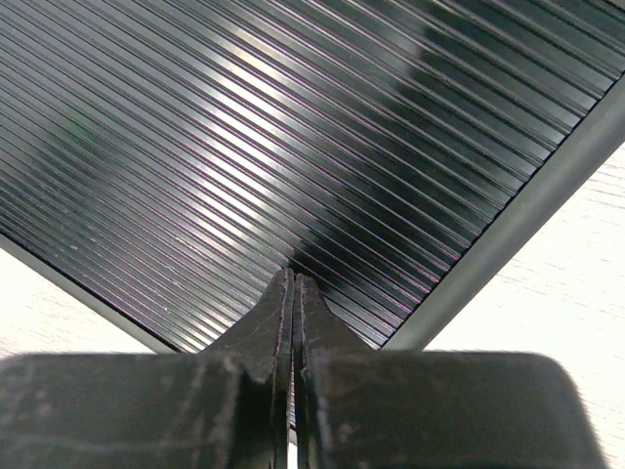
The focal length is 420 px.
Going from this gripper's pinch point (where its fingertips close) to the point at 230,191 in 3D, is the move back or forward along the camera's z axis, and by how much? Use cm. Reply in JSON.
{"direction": "forward", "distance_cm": 2.4}

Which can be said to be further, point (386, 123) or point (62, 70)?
point (62, 70)

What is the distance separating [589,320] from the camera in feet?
0.624

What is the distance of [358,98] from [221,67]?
0.053 metres

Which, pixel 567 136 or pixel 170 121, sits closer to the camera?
pixel 567 136

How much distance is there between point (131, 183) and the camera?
185mm

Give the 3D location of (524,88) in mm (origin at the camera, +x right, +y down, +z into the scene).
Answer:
(66, -45, 132)

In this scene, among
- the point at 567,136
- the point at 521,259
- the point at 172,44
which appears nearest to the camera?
the point at 567,136

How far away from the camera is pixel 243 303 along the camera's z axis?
0.190m

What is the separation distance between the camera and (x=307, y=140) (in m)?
0.157

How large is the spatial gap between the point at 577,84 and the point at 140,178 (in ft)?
0.545

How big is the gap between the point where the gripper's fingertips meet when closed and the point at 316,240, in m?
0.027

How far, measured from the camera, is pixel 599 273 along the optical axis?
0.181m

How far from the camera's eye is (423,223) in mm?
156

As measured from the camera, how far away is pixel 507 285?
0.194 metres

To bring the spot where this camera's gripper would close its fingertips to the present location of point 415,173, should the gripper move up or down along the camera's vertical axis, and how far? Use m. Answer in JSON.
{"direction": "up", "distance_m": 0.039}

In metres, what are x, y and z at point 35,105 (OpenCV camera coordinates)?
(-0.124, -0.058, 0.184)

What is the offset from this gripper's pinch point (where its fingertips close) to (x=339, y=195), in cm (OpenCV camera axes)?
(1.7, -3.2, 1.2)

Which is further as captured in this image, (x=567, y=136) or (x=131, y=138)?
(x=131, y=138)

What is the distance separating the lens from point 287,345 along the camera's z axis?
0.281 feet

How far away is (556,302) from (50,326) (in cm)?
32.8

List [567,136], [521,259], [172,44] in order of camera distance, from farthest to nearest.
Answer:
[521,259] → [172,44] → [567,136]

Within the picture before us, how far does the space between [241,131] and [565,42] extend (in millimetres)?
110

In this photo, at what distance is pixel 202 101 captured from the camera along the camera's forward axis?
163mm

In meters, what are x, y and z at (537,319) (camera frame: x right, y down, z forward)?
(0.104, 0.040, 0.197)

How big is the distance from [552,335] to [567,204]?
0.212 ft

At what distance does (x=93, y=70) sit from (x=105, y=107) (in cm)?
1.5
